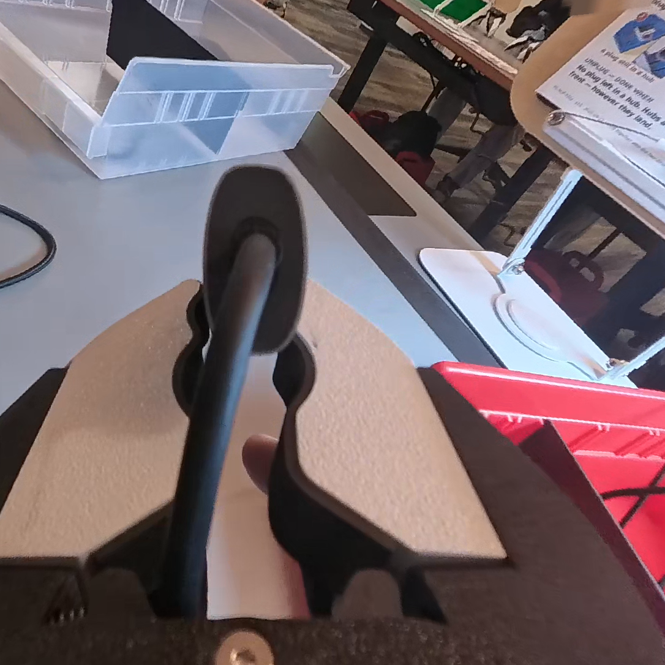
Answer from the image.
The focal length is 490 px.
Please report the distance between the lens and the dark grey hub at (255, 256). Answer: 7 centimetres.
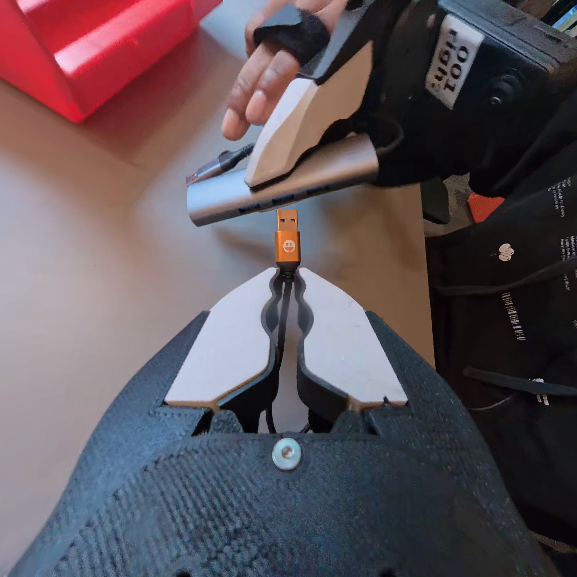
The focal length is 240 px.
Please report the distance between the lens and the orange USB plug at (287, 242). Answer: 14 centimetres.
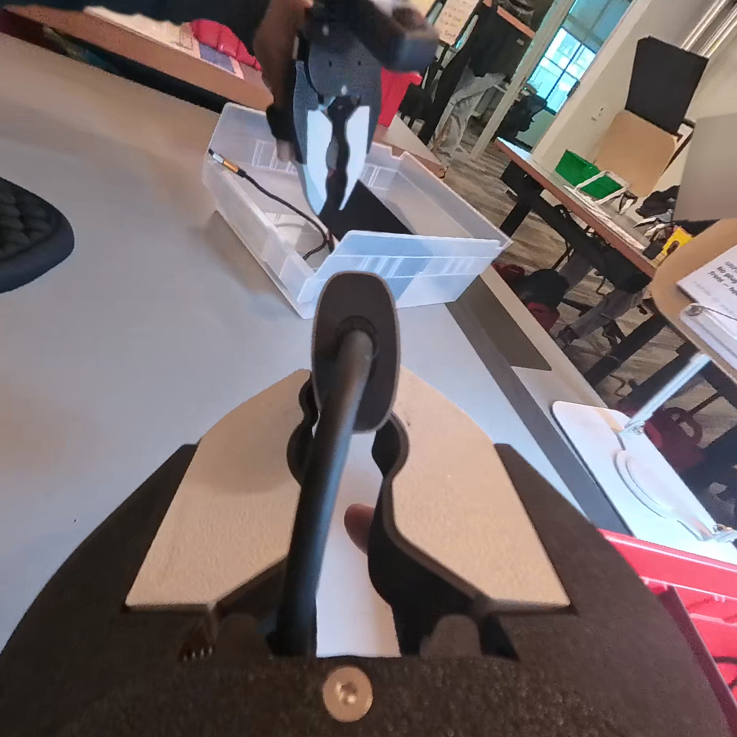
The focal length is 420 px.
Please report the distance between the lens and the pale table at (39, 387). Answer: 24 centimetres.
